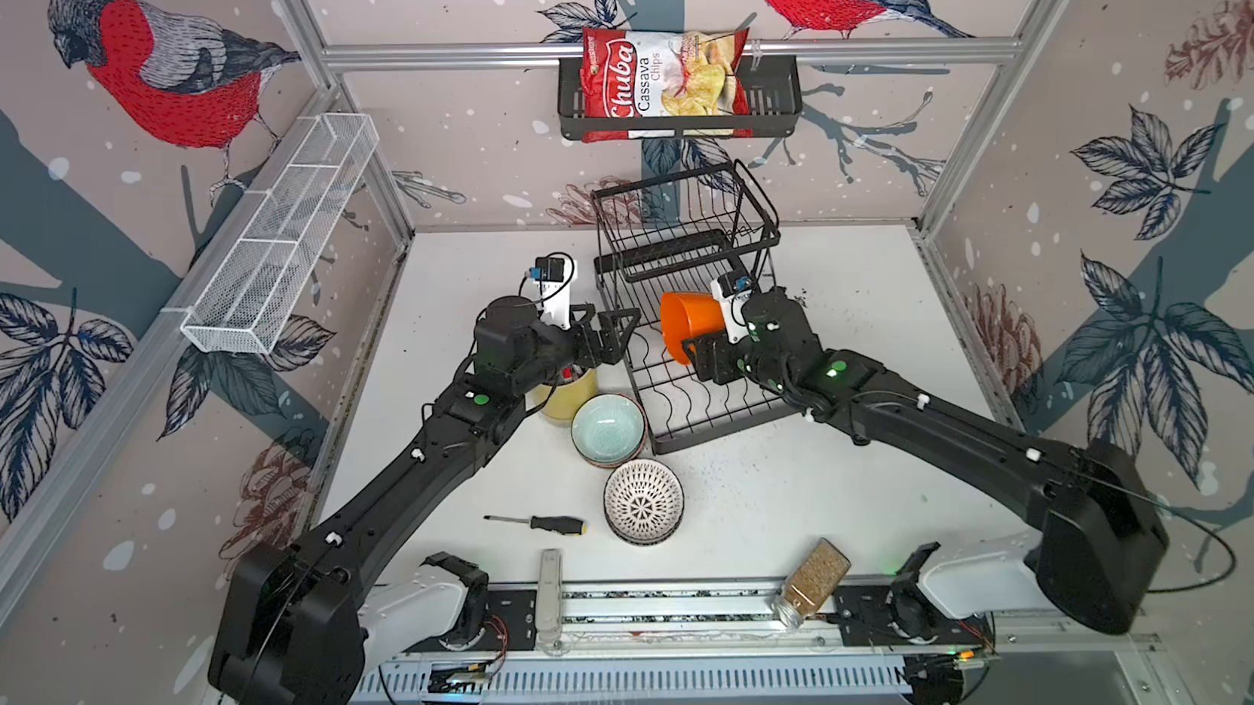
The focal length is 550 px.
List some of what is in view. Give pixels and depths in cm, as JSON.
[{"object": "white red patterned bowl", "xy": [639, 495], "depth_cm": 81.7}]
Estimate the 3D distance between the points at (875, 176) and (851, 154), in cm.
9.0
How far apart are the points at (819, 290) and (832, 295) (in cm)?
2.6
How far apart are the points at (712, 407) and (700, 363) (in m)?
0.228
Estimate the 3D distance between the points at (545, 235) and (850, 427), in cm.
83.9
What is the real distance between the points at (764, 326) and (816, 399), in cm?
9.4
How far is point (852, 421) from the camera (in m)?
0.574
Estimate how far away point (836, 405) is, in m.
0.572
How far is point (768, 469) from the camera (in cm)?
88.7
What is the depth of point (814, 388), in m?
0.590
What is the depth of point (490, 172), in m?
1.171
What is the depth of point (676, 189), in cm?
120.0
